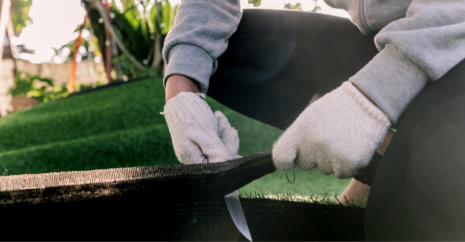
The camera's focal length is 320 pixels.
Operator: What is the depth value of the utility knife at x=237, y=214?
Robot: The camera is 39.3 centimeters from the utility knife at x=237, y=214.
Operator: What depth would a depth sensor at the camera report for the white knit glove at x=333, y=134?
Robot: Maybe 36.0 centimeters.
Operator: How far off is the spot at x=182, y=195 from whoever took this picture?
Robot: The depth is 38.2 centimeters.
